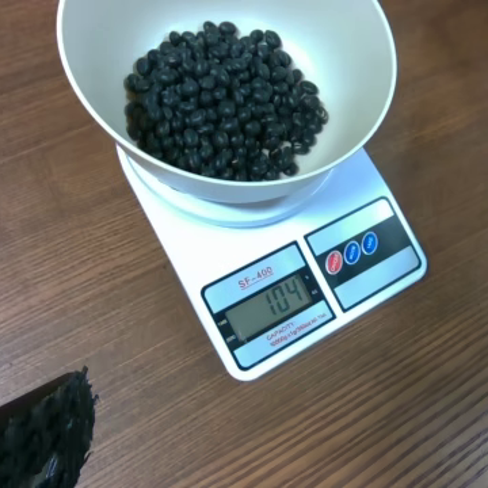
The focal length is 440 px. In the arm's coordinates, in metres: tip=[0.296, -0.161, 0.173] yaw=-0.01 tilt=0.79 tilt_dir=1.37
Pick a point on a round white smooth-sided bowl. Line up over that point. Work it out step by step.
Round white smooth-sided bowl: at (335, 31)
Going straight down, the gripper lands at: (249, 392)
Offset right in the image ≈ 0.038 m
Offset up in the image ≈ 0.216 m
Image right, in the arm's axes = (cos(yaw), sin(yaw)) = (cos(-0.01), sin(-0.01)) = (1.000, -0.010)
Image up, in the arm's axes = (-sin(yaw), cos(yaw)) = (0.010, 1.000)
Move = offset right × image right + offset up × image up = 0.038 × (1.000, -0.010) + 0.216 × (0.010, 1.000) = (0.040, 0.216) m
New position = tip + move = (0.296, -0.161) + (0.040, 0.216) = (0.336, 0.055) m
Distance to move = √(0.040² + 0.216²) = 0.220 m
Lined up already (within 0.02 m)? 0.220 ≥ 0.02, so no
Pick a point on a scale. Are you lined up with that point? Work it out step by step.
Scale: at (293, 262)
Going straight down, the gripper lands at: (249, 392)
Offset right in the image ≈ 0.022 m
Offset up in the image ≈ 0.078 m
Image right, in the arm's axes = (cos(yaw), sin(yaw)) = (cos(-0.01), sin(-0.01)) = (1.000, -0.010)
Image up, in the arm's axes = (-sin(yaw), cos(yaw)) = (0.010, 1.000)
Move = offset right × image right + offset up × image up = 0.022 × (1.000, -0.010) + 0.078 × (0.010, 1.000) = (0.023, 0.078) m
New position = tip + move = (0.296, -0.161) + (0.023, 0.078) = (0.319, -0.083) m
Distance to move = √(0.023² + 0.078²) = 0.081 m
Lined up (within 0.02 m)? 0.081 ≥ 0.02, so no
